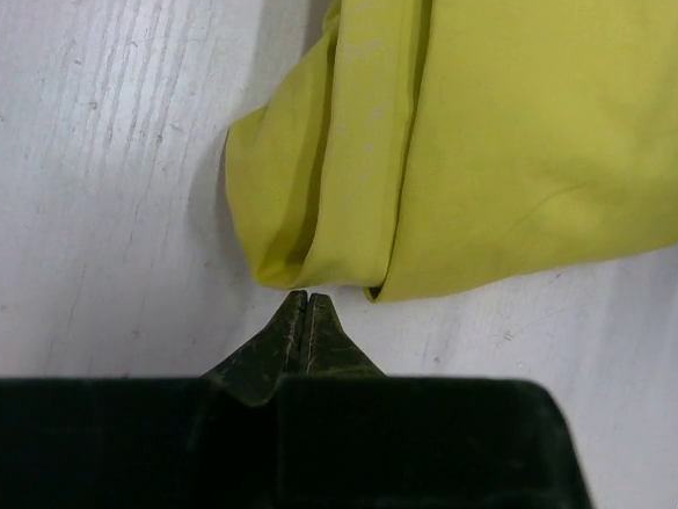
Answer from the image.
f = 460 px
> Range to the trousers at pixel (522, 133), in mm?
175
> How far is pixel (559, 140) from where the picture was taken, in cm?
18.2
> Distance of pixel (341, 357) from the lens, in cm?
9.1
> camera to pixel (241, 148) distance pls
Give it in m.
0.152
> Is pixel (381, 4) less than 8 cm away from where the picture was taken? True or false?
False.
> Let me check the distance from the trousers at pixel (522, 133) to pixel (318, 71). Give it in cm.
8.3
